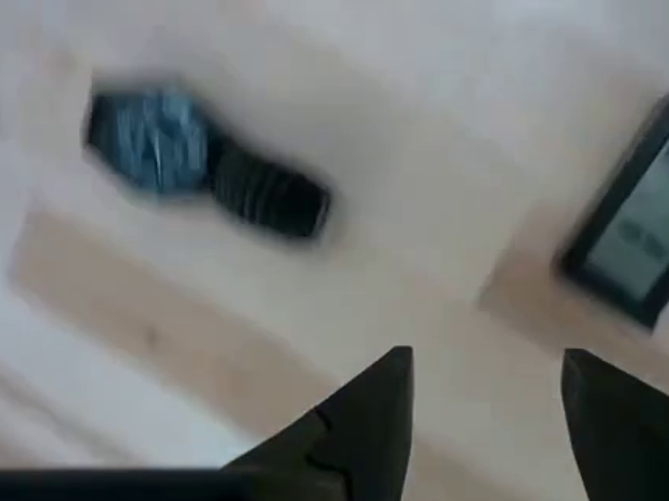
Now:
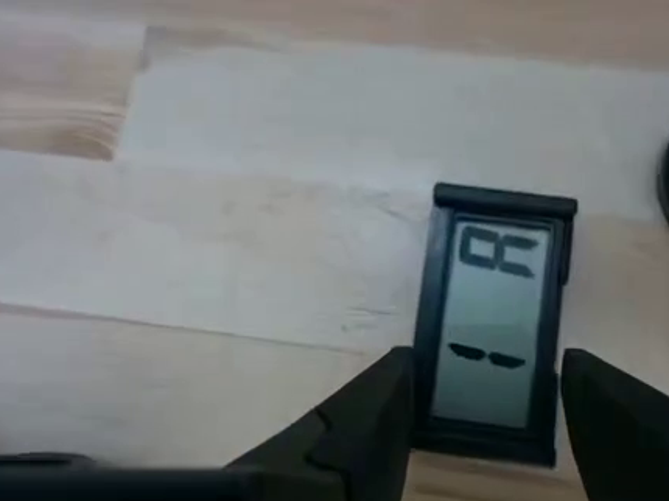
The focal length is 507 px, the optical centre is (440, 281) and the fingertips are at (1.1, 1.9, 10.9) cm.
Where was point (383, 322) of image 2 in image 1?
[575, 170]
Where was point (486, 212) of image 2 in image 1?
out of view
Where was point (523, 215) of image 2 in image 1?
out of view
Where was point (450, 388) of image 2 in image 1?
[604, 251]
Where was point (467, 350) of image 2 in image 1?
[630, 228]
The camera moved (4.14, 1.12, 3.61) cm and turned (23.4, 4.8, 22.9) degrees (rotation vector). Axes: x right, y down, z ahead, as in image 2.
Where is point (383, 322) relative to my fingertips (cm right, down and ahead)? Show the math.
Match in image 1: (575, 170)
Lens distortion: small
With the camera's turn undone = (575, 170) rotated by (-23.4, -4.8, -22.9) degrees = (517, 341)
Disparity in x = 517 - 383 = 134 px
Pixels from centre = 517 - 440 = 77 px
Depth = (focal length * move right - pixels from centre * move ahead) / disparity = (507 * 4.14 - 77 * 3.61) / 134 = (2098.98 - 277.97) / 134 = 1821.01 / 134 = 13.6 cm
Right of the camera = (x - centre x) * depth / focal length = (383 - 440) * 13.6 / 507 = -1.5 cm
Down from the camera = (y - centre y) * depth / focal length = (322 - 281) * 13.6 / 507 = 1.1 cm
Offset = (right, down, depth) - fingertips = (-1.5, 1.1, 13.6) - (1.1, 1.9, 10.9) = (-2.6, -0.8, 2.7) cm
Is that point where the fingertips would close? no
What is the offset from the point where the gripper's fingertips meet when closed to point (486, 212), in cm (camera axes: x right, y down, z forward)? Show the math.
Match in image 1: out of view, so can't triangulate
Depth ≈ 11.9 cm
Right of the camera = (x - centre x) * depth / focal length = (486 - 440) * 11.9 / 507 = 1.1 cm
Down from the camera = (y - centre y) * depth / focal length = (212 - 281) * 11.9 / 507 = -1.6 cm
Offset = (right, down, depth) - fingertips = (1.1, -1.6, 11.9) - (1.1, 1.9, 10.9) = (0.0, -3.5, 1.0) cm
Is that point where the fingertips would close? no
